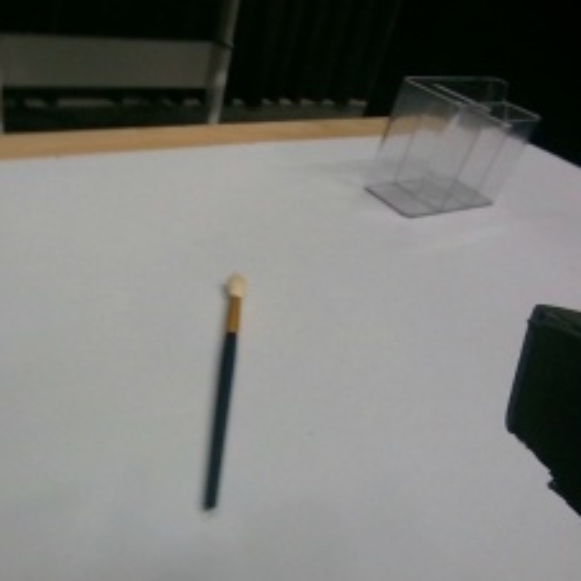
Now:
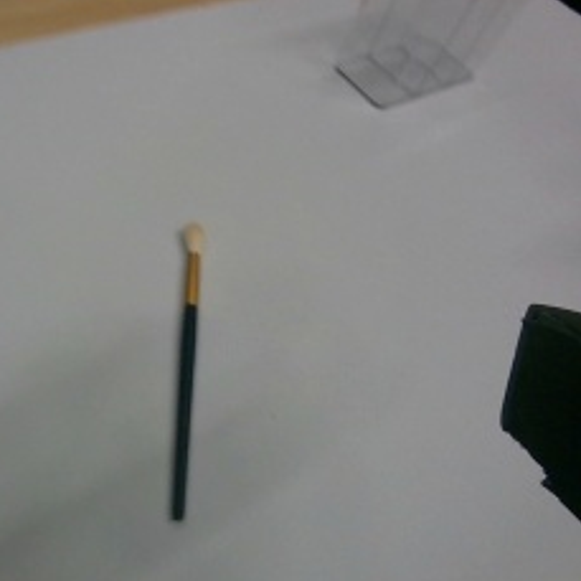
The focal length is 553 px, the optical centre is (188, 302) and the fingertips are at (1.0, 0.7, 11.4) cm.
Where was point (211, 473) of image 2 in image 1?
[245, 474]
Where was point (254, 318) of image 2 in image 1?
[292, 352]
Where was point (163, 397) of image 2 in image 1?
[200, 403]
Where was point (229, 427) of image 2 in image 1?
[263, 433]
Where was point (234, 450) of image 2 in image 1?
[270, 456]
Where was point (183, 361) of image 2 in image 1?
[221, 376]
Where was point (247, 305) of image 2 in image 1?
[285, 342]
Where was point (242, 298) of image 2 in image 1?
[280, 336]
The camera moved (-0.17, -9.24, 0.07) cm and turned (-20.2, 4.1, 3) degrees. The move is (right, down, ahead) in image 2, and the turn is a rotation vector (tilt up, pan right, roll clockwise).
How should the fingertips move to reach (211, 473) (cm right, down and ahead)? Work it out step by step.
Match in image 1: (245, 474)
Lens distortion: small
Without the rotation = (245, 474) rotated by (20.2, -4.1, -3) degrees = (207, 271)
Disparity in y = 271 - 473 = -202 px
Pixels from centre = 271 - 302 = -31 px
Depth = (focal length × move down - pixels from centre × move ahead) / disparity = (553 × (-9.24) - (-31) × 0.07) / (-202) = (-5109.72 - (-2.17)) / (-202) = -5107.55 / (-202) = 25.3 cm
Right of the camera = (x - centre x) × depth / focal length = (211 - 188) × 25.3 / 553 = 1.1 cm
Down from the camera = (y - centre y) × depth / focal length = (473 - 302) × 25.3 / 553 = 7.8 cm
From the fingertips = (right, down, depth) - fingertips = (1.1, 7.8, 25.3) - (1.0, 0.7, 11.4) = (0.1, 7.1, 13.9) cm
Is that point where the fingertips would close? no
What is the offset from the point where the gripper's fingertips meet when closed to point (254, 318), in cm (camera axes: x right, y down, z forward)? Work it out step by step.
Match in image 1: (292, 352)
Lens distortion: small
Without the rotation = (292, 352) rotated by (20.2, -4.1, -3) degrees = (251, 149)
Disparity in y = 149 - 318 = -169 px
Pixels from centre = 149 - 302 = -153 px
Depth = (focal length × move down - pixels from centre × move ahead) / disparity = (553 × (-9.24) - (-153) × 0.07) / (-169) = (-5109.72 - (-10.71)) / (-169) = -5099.01 / (-169) = 30.2 cm
Right of the camera = (x - centre x) × depth / focal length = (254 - 188) × 30.2 / 553 = 3.6 cm
Down from the camera = (y - centre y) × depth / focal length = (318 - 302) × 30.2 / 553 = 0.9 cm
From the fingertips = (right, down, depth) - fingertips = (3.6, 0.9, 30.2) - (1.0, 0.7, 11.4) = (2.6, 0.2, 18.8) cm
Is that point where the fingertips would close? no
